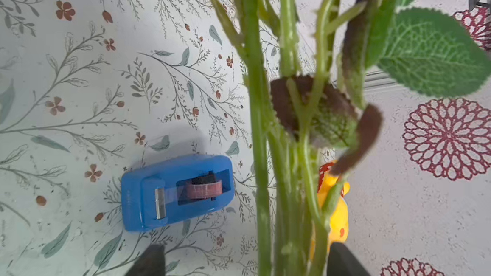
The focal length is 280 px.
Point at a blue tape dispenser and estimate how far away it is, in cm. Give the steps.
Position in the image: (175, 192)
Opposite edges: (121, 206), (233, 174)
Size in the image = sqrt((233 - 121)^2 + (206 - 174)^2) = 116 px
Actual size: about 11.7 cm
Distance = focal length * actual size / size in the image = 280 * 11.7 / 116 = 28.2 cm
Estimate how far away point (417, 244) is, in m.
0.65
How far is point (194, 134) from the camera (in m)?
0.35
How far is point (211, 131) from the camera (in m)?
0.37
